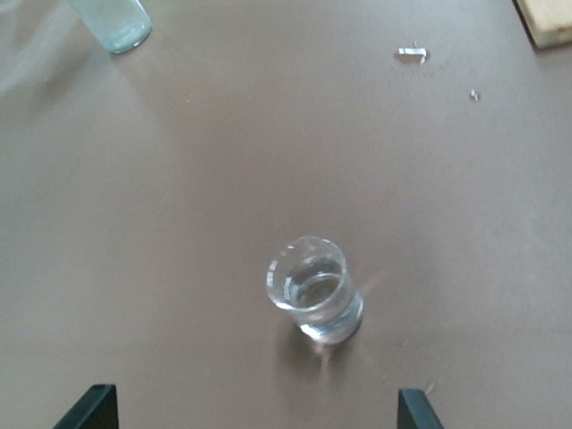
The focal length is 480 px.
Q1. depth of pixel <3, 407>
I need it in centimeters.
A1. 37.2 centimeters

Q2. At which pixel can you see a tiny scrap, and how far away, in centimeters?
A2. <413, 51>, 44.5 centimeters

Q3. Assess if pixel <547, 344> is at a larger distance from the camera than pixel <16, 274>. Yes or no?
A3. no

